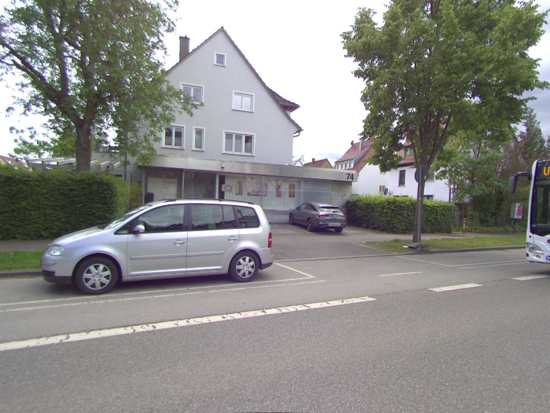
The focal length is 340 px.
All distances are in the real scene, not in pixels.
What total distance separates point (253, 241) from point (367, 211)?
14655 millimetres

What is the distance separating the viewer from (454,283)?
7154 mm

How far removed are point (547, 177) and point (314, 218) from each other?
30.7 feet

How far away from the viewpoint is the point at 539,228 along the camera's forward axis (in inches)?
359

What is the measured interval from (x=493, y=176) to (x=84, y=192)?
916 inches

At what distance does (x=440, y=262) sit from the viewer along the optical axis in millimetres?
10015

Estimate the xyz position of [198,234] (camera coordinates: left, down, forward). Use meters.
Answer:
(1.44, 0.51, 6.38)

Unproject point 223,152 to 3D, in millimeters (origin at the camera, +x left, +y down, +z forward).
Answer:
(3355, -3329, 21906)

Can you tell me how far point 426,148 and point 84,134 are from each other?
15.5 metres

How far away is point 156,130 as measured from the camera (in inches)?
802

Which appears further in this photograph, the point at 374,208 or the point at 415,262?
the point at 374,208

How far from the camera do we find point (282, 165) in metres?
20.6

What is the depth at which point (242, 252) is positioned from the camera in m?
6.81

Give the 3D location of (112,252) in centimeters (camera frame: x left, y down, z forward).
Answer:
(274, 75, 571)

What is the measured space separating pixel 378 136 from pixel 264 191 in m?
8.67

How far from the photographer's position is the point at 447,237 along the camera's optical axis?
15.8 m

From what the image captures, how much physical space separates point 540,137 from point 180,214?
139 ft

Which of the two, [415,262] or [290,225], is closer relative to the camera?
[415,262]

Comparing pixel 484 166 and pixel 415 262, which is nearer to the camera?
pixel 415 262

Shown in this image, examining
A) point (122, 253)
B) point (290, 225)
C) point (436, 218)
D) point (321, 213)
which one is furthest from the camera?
point (436, 218)

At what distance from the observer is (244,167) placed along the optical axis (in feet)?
64.6

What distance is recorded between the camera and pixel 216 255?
6.59m

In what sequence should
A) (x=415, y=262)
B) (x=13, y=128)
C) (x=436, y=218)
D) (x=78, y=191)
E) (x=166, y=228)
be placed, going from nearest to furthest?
1. (x=166, y=228)
2. (x=415, y=262)
3. (x=78, y=191)
4. (x=436, y=218)
5. (x=13, y=128)
